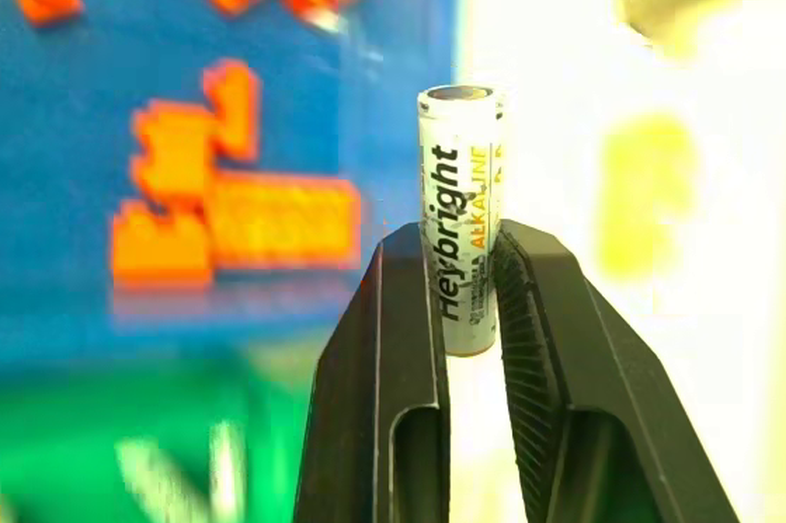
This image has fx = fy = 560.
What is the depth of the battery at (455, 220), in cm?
8.7
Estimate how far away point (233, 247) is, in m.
0.201
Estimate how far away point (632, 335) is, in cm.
6.6
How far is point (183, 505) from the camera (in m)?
0.186
